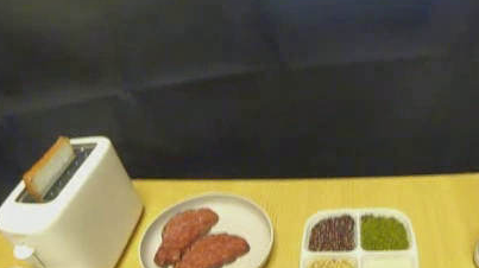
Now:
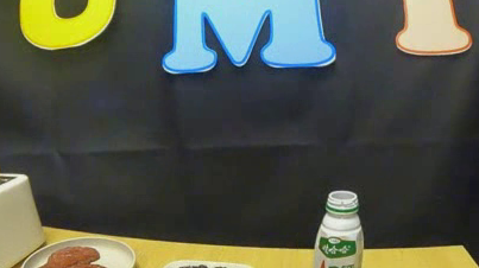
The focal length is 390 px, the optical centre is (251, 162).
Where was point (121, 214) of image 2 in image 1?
[220, 149]
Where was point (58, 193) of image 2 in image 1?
[138, 137]
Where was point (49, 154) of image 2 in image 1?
[116, 95]
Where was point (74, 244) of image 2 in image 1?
[184, 208]
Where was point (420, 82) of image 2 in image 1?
out of view
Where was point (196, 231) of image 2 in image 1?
[314, 159]
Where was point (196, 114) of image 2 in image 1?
[298, 27]
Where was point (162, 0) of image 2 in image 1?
out of view
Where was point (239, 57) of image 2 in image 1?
out of view
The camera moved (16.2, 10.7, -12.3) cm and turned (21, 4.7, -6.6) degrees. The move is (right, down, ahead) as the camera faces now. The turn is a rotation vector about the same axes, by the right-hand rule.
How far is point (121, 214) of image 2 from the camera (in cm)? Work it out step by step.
In image 1: (220, 149)
Lens distortion: too large to triangulate
Depth: about 86.9 cm
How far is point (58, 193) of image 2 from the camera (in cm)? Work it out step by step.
In image 1: (138, 137)
Lens distortion: too large to triangulate
Depth: about 87.0 cm
